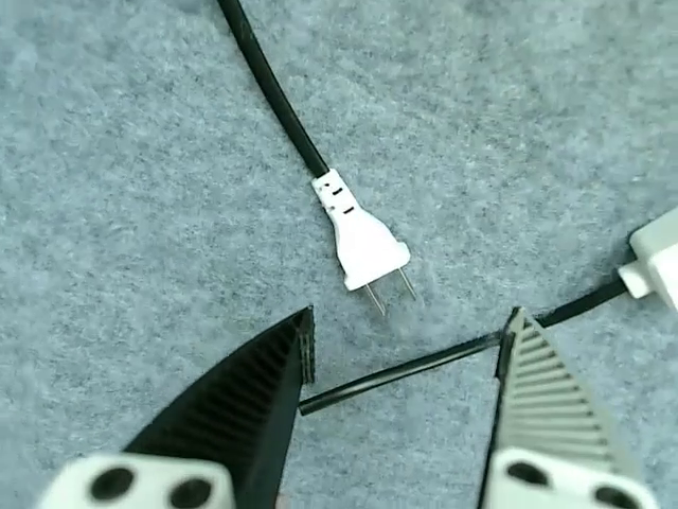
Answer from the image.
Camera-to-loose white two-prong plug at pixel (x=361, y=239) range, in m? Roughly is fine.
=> 0.17 m
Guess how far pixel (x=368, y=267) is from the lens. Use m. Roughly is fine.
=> 0.18 m
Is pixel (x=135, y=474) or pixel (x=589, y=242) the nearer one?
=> pixel (x=135, y=474)
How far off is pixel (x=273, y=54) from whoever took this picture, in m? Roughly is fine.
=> 0.15 m
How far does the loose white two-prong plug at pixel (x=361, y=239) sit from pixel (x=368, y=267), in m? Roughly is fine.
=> 0.01 m
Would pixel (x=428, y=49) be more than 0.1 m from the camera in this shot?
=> yep
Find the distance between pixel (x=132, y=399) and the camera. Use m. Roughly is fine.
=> 0.22 m
